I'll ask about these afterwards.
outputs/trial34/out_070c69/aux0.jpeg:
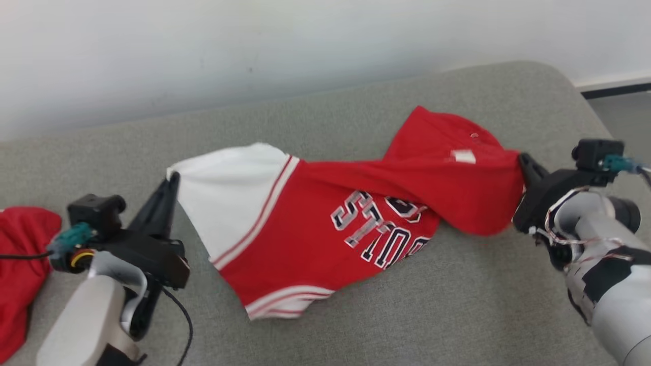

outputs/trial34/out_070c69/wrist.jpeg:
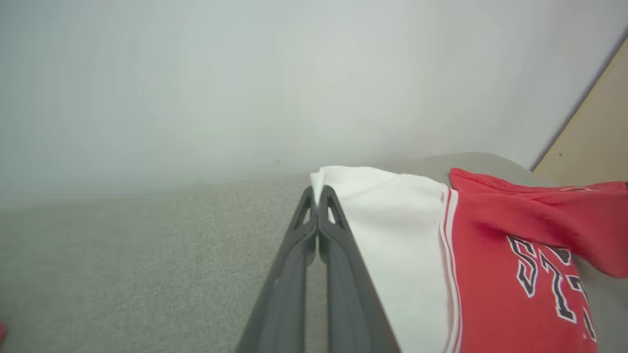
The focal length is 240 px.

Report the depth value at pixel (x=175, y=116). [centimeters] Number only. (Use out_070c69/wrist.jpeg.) 41.6
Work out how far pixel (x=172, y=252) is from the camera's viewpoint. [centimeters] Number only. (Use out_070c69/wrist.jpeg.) 20.6
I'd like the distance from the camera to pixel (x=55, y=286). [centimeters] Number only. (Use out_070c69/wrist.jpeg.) 16.4
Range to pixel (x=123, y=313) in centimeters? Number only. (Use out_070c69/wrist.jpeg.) 16.0
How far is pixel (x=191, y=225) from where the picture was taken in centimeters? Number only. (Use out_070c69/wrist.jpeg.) 23.6
